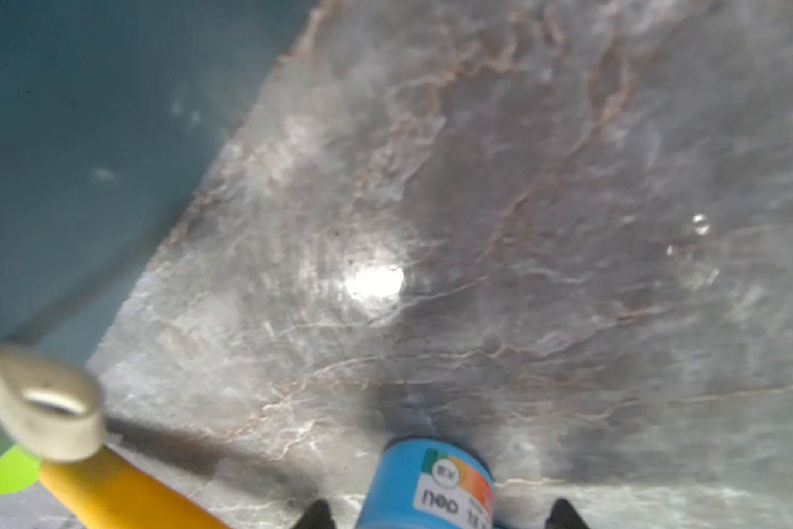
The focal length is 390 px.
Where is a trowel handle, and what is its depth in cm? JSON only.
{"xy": [41, 396], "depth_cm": 6.0}
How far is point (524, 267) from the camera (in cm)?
7.4
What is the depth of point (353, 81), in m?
0.064
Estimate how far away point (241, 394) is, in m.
0.114
